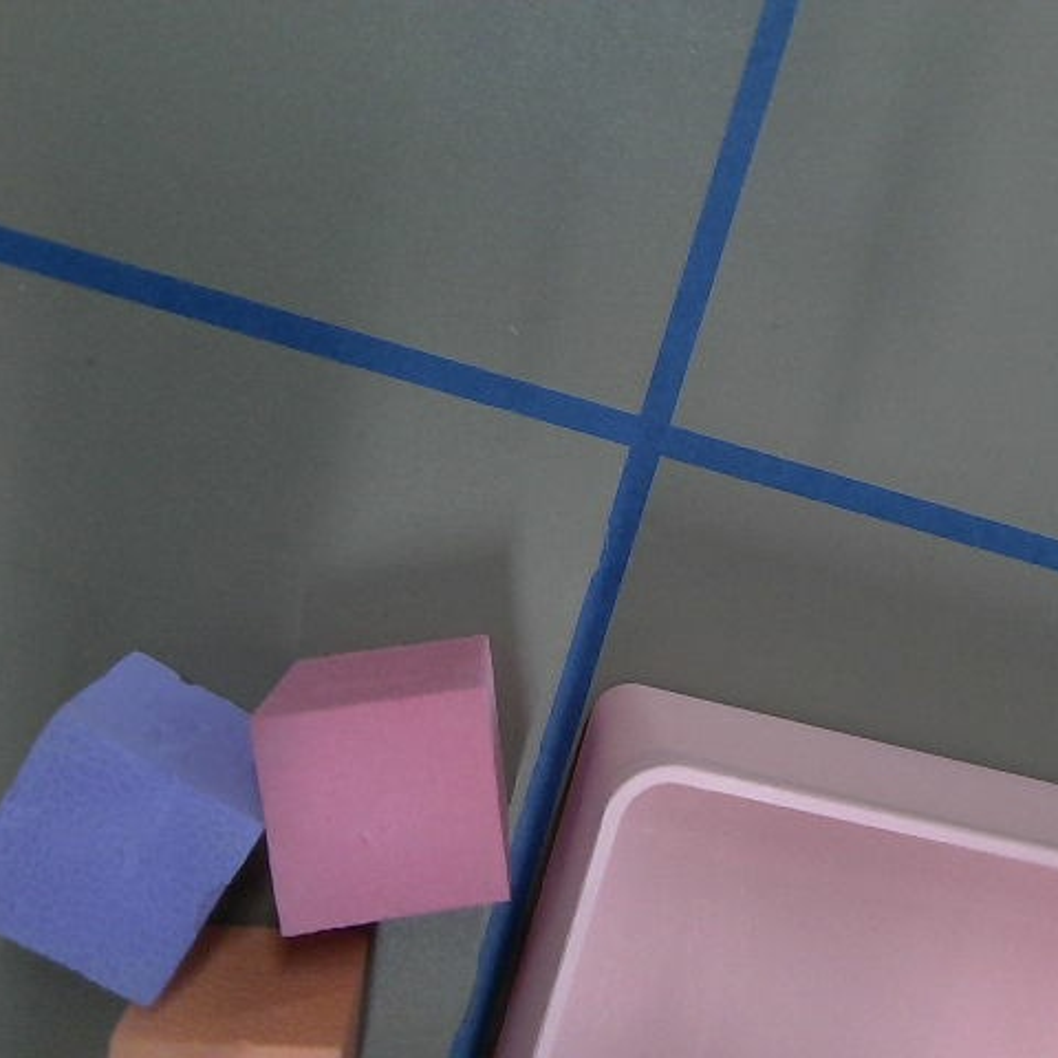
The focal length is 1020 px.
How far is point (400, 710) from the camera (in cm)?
26.0
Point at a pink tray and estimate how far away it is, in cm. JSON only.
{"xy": [772, 887], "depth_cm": 34.0}
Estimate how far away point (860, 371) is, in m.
0.32
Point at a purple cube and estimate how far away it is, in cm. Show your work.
Pixel: (104, 858)
Edges: (23, 766), (223, 887)
Size in the image = sqrt((223 - 23)^2 + (887 - 766)^2) = 234 px
True size ≈ 5.8 cm
Distance from the camera = focal length * true size / size in the image = 1020 * 5.8 / 234 = 25.3 cm
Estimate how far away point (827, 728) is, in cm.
33.8
